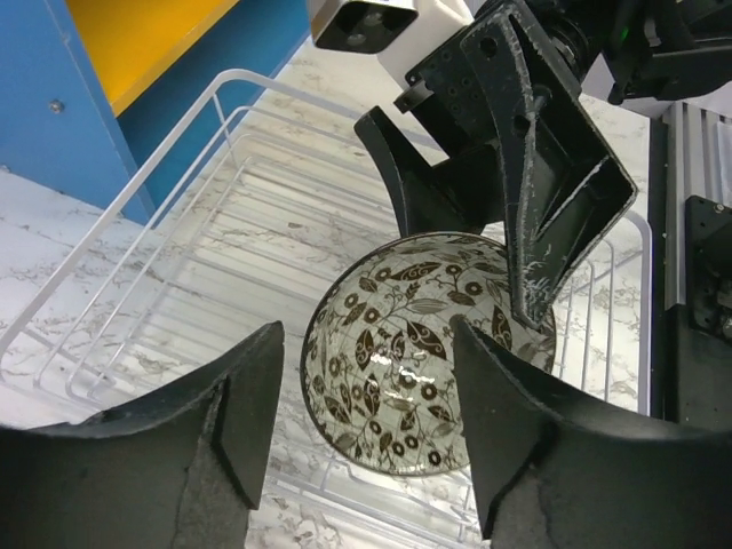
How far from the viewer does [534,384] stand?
91 millimetres

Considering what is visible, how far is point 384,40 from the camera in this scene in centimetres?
22.4

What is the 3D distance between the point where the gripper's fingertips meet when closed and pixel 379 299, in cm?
7.7

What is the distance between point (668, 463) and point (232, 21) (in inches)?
27.45

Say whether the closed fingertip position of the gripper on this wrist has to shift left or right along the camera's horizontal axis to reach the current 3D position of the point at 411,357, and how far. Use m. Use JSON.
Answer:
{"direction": "right", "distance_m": 0.022}

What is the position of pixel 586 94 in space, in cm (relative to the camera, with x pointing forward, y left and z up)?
(69.2, -33.2, 28.3)

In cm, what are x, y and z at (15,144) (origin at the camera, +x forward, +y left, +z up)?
(39.7, 32.0, 11.8)

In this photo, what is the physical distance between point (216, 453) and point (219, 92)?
0.533 m

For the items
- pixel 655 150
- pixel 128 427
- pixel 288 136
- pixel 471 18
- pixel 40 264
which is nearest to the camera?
pixel 128 427

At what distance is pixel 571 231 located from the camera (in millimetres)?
193

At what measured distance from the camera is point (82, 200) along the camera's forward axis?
0.442 meters

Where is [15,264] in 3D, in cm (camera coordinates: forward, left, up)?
(40.2, 32.4, 1.0)

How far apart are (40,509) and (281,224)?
43.2 centimetres

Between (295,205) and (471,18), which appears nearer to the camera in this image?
(471,18)

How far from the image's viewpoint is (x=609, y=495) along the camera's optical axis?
0.056 m

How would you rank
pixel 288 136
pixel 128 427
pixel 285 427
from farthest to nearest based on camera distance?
pixel 288 136 → pixel 285 427 → pixel 128 427

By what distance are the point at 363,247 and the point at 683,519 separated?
0.428 meters

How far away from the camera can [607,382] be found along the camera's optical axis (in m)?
0.430

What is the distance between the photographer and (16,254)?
407mm

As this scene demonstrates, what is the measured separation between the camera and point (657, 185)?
59.2 centimetres

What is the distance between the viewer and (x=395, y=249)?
214mm

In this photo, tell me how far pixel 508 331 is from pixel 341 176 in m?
0.339

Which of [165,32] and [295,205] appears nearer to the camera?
[165,32]

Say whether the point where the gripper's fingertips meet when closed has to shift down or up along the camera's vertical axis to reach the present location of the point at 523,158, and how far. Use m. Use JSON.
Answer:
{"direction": "up", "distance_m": 0.065}

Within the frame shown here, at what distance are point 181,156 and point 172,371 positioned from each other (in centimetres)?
23.3

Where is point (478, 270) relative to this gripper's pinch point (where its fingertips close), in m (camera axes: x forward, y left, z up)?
(0.066, -0.052, 0.021)

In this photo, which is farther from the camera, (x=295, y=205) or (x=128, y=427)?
(x=295, y=205)
